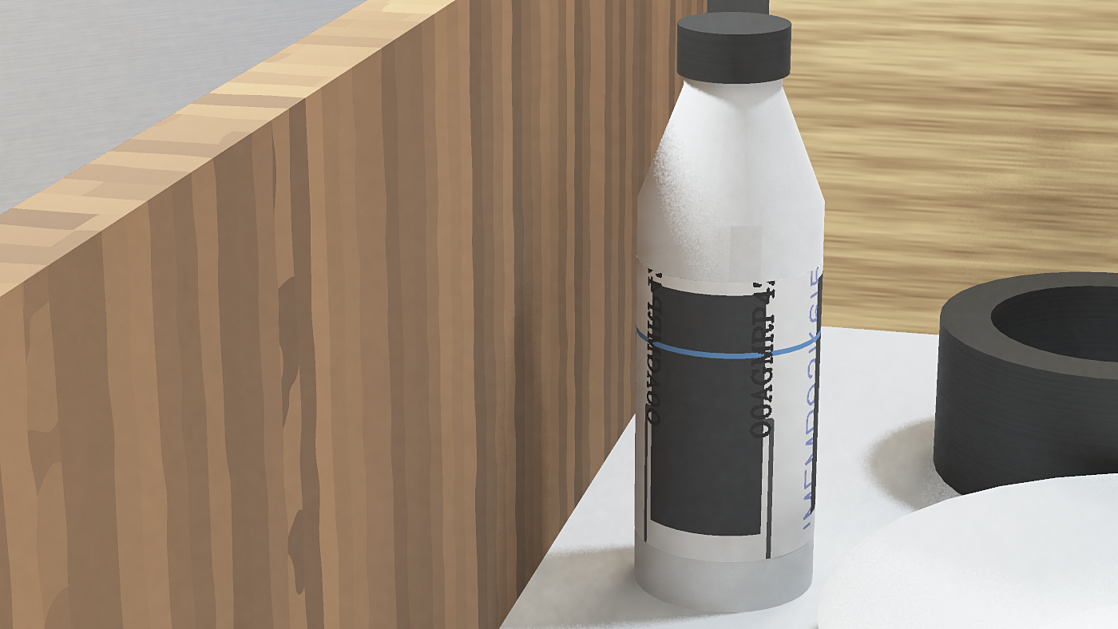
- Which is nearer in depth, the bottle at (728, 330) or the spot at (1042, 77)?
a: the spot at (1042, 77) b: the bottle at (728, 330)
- b
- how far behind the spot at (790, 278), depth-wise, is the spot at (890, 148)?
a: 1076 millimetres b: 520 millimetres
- b
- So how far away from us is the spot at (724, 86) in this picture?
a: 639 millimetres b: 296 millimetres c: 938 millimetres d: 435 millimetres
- a
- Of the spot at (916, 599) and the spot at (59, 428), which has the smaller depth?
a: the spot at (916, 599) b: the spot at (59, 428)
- b
